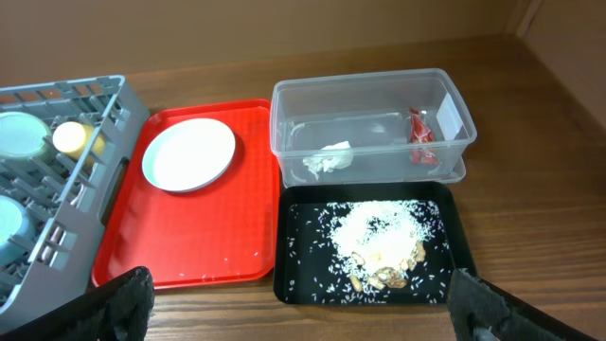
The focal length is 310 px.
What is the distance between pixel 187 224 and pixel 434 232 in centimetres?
39.6

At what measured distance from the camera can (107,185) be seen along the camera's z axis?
1.794 feet

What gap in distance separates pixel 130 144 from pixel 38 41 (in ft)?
1.409

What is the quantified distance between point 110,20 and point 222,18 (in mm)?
266

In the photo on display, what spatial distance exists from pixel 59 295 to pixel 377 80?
59.8 cm

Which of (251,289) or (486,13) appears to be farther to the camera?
(486,13)

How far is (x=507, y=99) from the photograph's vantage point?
626 millimetres

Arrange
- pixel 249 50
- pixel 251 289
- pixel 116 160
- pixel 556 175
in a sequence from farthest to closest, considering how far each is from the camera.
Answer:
pixel 249 50, pixel 116 160, pixel 556 175, pixel 251 289

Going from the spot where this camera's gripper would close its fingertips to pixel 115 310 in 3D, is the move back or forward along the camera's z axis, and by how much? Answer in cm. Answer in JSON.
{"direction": "back", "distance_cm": 1.9}

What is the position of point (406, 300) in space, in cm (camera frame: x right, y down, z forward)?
(14.2, 17.5, 40.7)

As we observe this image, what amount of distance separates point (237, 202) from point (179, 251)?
12.1cm

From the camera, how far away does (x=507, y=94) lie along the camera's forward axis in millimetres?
636

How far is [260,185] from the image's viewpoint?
1.814 ft

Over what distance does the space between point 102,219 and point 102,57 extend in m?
0.499

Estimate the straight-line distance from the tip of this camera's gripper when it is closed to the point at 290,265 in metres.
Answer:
0.376

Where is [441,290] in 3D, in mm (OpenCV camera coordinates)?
(191, 163, 411)

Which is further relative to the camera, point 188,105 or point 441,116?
point 188,105

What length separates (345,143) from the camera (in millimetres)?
575

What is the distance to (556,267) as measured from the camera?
0.417 meters

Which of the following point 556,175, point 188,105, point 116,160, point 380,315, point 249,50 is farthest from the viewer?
point 249,50

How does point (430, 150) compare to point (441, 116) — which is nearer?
point (430, 150)

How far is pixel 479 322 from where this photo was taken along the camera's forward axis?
79mm

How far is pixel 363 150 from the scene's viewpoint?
0.474m

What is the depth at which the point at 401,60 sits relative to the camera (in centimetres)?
74.4

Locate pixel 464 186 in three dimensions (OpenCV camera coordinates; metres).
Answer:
(0.275, 0.028, 0.511)

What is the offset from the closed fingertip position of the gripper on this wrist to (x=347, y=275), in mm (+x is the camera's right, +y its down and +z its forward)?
(67, 116, 342)

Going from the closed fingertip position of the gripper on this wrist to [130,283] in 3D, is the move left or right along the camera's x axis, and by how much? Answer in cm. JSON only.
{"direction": "left", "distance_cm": 4.6}
